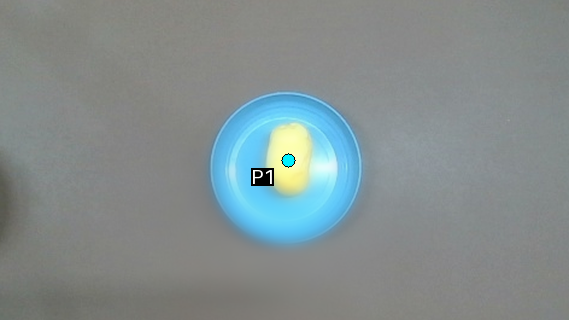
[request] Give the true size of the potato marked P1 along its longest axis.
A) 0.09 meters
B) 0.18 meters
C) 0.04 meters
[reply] A
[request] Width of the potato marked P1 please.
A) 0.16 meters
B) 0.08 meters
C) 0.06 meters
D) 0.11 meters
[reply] C
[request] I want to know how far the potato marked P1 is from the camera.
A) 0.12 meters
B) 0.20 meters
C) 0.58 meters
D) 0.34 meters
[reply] C
